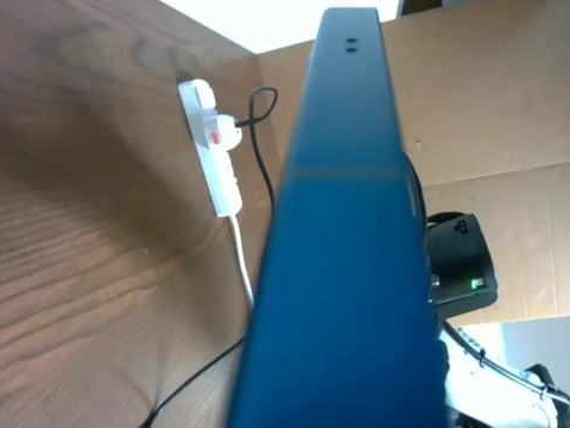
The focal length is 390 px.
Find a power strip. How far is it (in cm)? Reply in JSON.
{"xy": [216, 136], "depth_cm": 54.7}
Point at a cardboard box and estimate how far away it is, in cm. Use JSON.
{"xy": [492, 61], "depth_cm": 87.4}
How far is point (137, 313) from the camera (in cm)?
38.6
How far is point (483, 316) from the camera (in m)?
1.034
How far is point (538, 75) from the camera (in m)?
0.866
